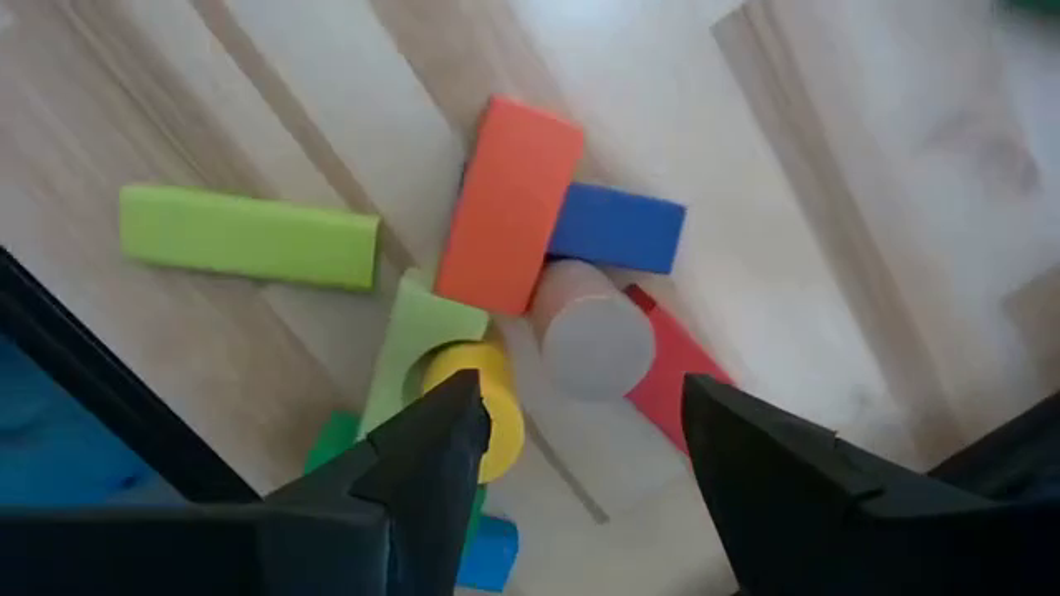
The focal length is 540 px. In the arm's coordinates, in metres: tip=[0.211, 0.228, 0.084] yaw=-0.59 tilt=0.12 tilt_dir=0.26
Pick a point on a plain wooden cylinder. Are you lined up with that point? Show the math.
Plain wooden cylinder: pixel (590, 325)
Spot straight below the gripper: (568, 337)
Gap right in the picture ≈ 0.005 m
Gap up in the picture ≈ 0.003 m
Picture right, in the arm's axes = (cos(yaw), sin(yaw)) = (cos(-0.59), sin(-0.59)) = (0.831, -0.556)
Picture up, in the arm's axes = (-sin(yaw), cos(yaw)) = (0.556, 0.831)
Move = gap right × picture right + gap up × picture up = 0.005 × (0.831, -0.556) + 0.003 × (0.556, 0.831) = (0.006, 0.000) m
New position = tip + move = (0.211, 0.228) + (0.006, 0.000) = (0.217, 0.228) m
Length of the move = √(0.006² + 0.000²) = 0.006 m
Lined up (within 0.02 m)? 0.006 < 0.02, so yes
